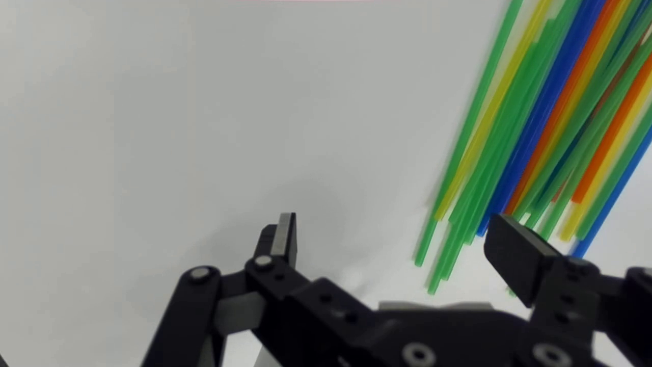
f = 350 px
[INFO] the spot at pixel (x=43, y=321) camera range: 397 millimeters.
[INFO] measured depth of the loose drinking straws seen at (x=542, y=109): 298 millimeters.
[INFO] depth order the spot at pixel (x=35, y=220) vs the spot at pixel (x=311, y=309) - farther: The spot at pixel (x=35, y=220).
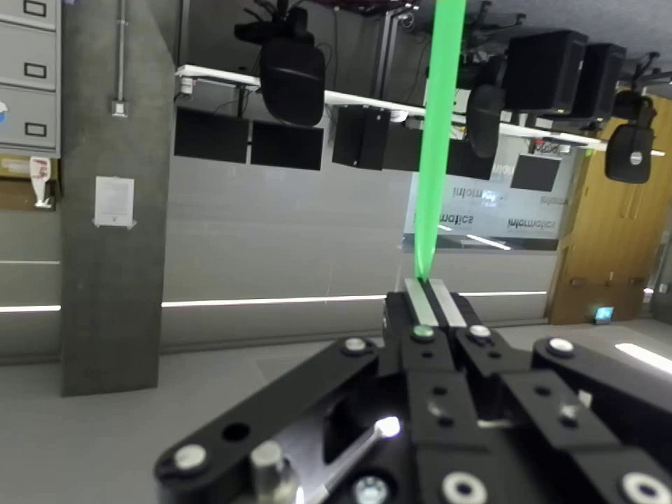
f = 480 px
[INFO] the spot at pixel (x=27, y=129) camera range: 2477 millimeters.
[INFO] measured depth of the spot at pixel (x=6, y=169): 2542 millimeters.
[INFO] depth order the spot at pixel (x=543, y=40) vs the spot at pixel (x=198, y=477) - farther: The spot at pixel (x=543, y=40).
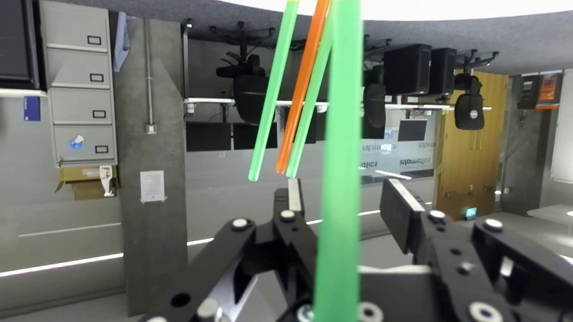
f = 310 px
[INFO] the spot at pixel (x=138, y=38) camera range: 2655 millimeters.
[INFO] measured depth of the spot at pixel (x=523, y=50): 3736 millimeters.
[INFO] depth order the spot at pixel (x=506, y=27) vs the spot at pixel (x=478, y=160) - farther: The spot at pixel (x=478, y=160).
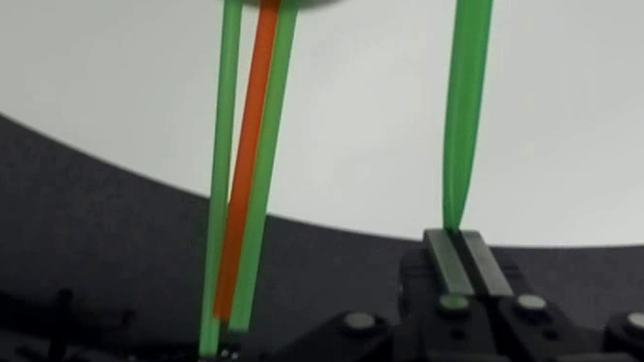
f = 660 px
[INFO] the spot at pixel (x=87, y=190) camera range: 2153 millimeters.
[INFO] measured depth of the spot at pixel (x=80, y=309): 3074 millimeters.
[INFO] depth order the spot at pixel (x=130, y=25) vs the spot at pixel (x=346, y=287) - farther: The spot at pixel (x=346, y=287).
